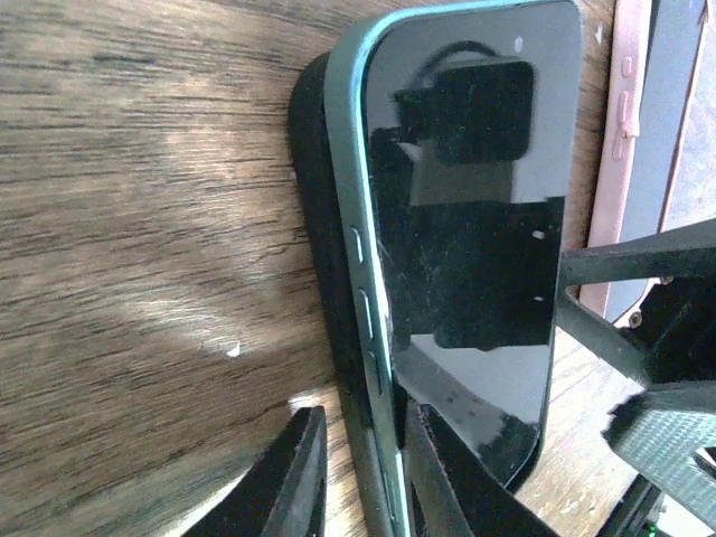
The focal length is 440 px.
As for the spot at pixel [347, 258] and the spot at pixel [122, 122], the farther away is the spot at pixel [347, 258].
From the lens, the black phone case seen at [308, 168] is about eight centimetres away.
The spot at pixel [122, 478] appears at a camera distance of seven centimetres.
